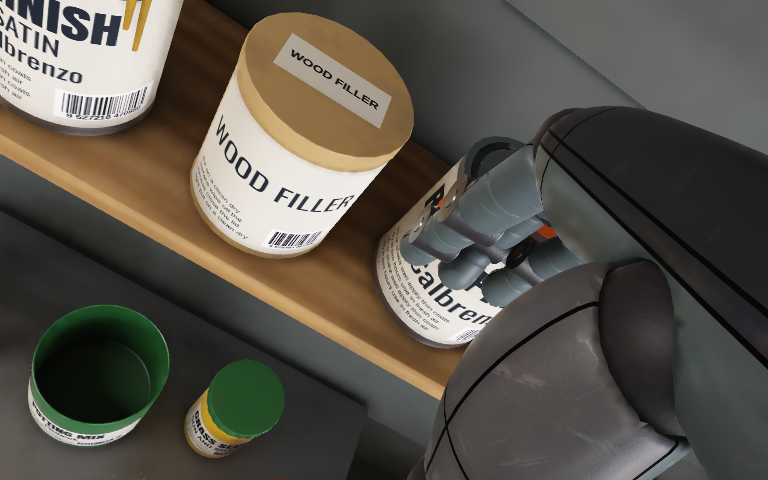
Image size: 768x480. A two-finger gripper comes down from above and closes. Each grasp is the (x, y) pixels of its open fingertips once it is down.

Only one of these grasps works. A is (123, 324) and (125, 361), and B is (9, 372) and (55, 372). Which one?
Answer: B

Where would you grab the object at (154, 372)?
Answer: [[10, 361], [56, 368]]

